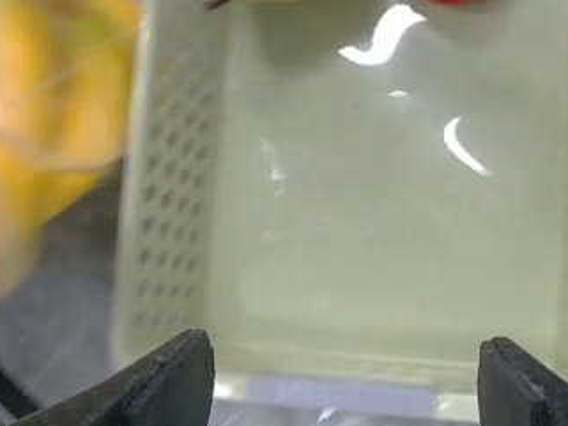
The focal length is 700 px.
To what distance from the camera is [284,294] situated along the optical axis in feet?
1.246

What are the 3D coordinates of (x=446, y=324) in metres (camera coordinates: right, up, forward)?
(0.085, -0.058, 0.353)

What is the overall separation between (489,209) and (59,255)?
249mm

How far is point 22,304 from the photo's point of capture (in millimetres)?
427

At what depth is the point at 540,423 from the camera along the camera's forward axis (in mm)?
95

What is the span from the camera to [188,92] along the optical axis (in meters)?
0.363

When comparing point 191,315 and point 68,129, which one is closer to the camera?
point 68,129

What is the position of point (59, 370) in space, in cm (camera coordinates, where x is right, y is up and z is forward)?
(-12.9, -9.2, 41.5)

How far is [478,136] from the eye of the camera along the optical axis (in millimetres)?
362

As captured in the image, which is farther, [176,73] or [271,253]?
[271,253]

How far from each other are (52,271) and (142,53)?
6.24 inches

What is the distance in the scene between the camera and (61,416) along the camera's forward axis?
107 mm

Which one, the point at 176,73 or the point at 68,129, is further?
the point at 176,73

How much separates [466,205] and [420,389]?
4.74 inches

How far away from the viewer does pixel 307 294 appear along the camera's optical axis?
0.376m

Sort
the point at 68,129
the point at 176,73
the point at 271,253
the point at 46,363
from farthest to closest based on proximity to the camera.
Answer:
the point at 46,363
the point at 271,253
the point at 176,73
the point at 68,129

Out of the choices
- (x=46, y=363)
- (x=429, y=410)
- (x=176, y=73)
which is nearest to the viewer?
(x=429, y=410)

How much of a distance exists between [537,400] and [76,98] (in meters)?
0.270

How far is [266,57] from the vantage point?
402 millimetres

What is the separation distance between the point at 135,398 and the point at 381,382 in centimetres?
19.5

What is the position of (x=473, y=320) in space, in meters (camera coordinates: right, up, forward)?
(0.098, -0.056, 0.349)

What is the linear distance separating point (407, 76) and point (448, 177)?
0.197ft

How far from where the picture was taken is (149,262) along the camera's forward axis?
0.335 meters
